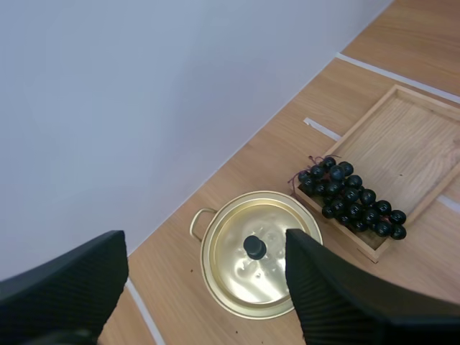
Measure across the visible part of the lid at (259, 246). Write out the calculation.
True span ≈ 16.9 cm
Opposite edges: (231, 311), (283, 194)
Apparent span = sqrt((283 - 231)^2 + (311 - 194)^2) = 128 px
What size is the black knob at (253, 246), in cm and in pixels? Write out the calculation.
True span ≈ 3.4 cm
Opposite edges: (245, 238), (263, 256)
Apparent span = sqrt((263 - 245)^2 + (256 - 238)^2) = 25 px
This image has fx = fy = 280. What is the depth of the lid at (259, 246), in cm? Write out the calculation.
Depth = focal length * true span / apparent span = 280 * 16.9 / 128 = 37.0 cm
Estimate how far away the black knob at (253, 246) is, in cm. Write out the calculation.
Depth = focal length * true span / apparent span = 280 * 3.4 / 25 = 38.1 cm
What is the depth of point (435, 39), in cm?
52.3
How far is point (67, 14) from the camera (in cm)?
26.5
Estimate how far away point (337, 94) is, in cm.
54.2
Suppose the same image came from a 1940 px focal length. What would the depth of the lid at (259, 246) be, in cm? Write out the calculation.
Depth = focal length * true span / apparent span = 1940 * 16.9 / 128 = 256.1 cm
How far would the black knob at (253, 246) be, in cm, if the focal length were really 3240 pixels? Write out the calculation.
Depth = focal length * true span / apparent span = 3240 * 3.4 / 25 = 440.6 cm
